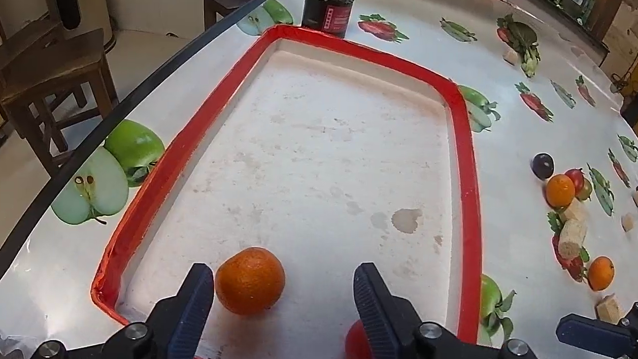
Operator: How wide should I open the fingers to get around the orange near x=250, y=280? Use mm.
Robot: 36 mm
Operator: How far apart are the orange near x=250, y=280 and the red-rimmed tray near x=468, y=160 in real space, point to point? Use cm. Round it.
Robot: 19 cm
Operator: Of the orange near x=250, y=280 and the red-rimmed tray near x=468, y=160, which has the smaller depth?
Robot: the orange
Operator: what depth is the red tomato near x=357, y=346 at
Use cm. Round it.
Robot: 14 cm
